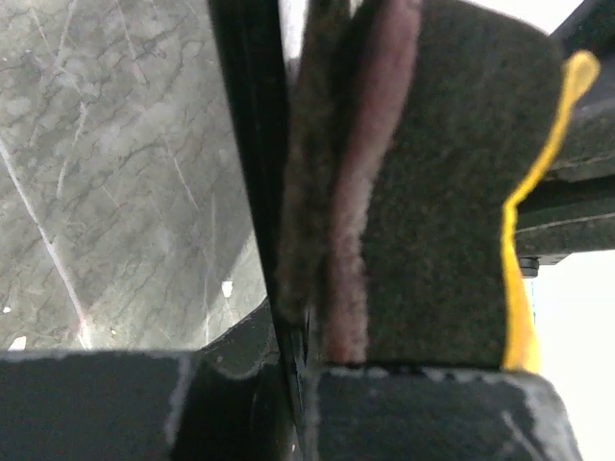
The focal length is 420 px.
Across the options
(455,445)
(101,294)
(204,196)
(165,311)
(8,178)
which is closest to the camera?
(455,445)

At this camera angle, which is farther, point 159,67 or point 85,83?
point 159,67

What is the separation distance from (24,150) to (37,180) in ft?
0.04

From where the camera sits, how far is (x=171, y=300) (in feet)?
0.72

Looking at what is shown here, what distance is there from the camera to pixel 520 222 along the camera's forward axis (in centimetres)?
5.3

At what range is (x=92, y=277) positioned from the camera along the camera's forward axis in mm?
191

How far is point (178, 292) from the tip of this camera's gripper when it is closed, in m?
0.10

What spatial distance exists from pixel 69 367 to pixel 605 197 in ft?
0.19

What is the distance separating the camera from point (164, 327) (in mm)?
216

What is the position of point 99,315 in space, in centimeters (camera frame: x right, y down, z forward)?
(-9.5, 3.9, 19.2)

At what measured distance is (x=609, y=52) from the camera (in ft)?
0.21

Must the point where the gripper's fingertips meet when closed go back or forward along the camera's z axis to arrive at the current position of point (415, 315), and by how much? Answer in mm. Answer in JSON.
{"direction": "back", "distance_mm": 106}

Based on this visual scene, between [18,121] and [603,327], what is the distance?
1.12 meters

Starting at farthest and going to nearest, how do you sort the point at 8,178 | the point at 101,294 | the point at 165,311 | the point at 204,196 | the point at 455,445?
the point at 204,196 > the point at 165,311 > the point at 101,294 > the point at 8,178 > the point at 455,445

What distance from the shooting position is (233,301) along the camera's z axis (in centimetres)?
25.1

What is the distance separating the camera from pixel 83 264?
18.9cm

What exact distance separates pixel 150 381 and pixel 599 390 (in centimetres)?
121.0

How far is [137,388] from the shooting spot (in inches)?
1.29

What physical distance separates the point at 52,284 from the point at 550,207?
0.19 metres

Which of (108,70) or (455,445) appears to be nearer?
(455,445)

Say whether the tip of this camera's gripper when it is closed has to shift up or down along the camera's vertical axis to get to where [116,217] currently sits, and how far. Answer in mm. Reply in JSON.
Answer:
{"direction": "up", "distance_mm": 25}

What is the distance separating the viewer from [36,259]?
175mm

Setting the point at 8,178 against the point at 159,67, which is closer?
the point at 8,178

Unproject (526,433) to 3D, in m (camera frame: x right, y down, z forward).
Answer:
(0.016, 0.015, 0.030)

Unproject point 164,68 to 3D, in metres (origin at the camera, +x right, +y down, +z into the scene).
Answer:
(-0.078, -0.089, 0.231)

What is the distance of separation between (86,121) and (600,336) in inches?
43.72

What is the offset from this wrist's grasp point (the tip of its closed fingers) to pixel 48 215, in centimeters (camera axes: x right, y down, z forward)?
(-11.0, -2.5, 3.1)
